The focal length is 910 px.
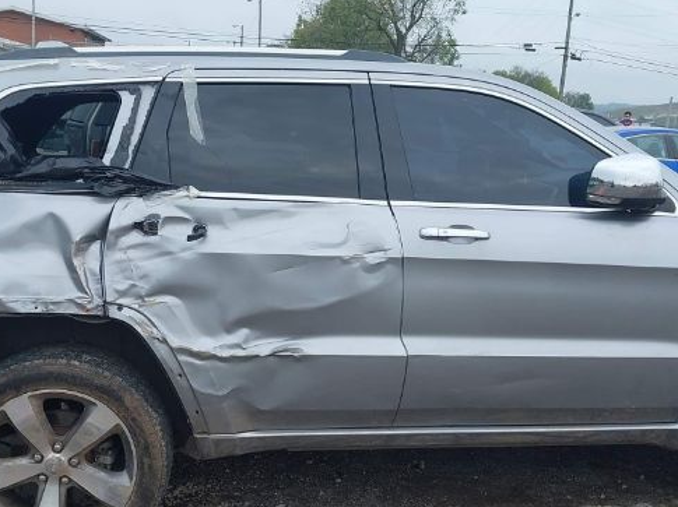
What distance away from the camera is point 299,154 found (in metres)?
3.45

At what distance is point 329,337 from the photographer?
3352 millimetres

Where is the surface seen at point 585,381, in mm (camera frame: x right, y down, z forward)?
(953, 499, 3517)

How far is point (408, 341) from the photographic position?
3387 millimetres

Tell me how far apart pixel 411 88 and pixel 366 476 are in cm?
183

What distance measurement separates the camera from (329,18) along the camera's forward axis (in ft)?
190

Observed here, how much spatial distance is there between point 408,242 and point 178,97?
102cm

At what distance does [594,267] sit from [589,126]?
1.99ft

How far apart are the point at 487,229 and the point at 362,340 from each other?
0.63 m

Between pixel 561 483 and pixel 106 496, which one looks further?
pixel 561 483

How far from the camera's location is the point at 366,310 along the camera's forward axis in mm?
3352

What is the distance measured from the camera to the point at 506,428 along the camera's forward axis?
3585 millimetres

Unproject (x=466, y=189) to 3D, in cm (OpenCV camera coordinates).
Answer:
(49, -25, 352)

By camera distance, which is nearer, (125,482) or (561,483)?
(125,482)

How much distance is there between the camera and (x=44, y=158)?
11.0ft

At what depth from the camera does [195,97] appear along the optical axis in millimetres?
3440

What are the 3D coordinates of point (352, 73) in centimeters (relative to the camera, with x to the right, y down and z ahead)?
(5, -71, 360)

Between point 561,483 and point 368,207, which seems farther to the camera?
point 561,483

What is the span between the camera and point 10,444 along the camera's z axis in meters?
3.37

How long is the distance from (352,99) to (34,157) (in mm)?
1239

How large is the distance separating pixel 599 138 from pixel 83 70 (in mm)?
2033
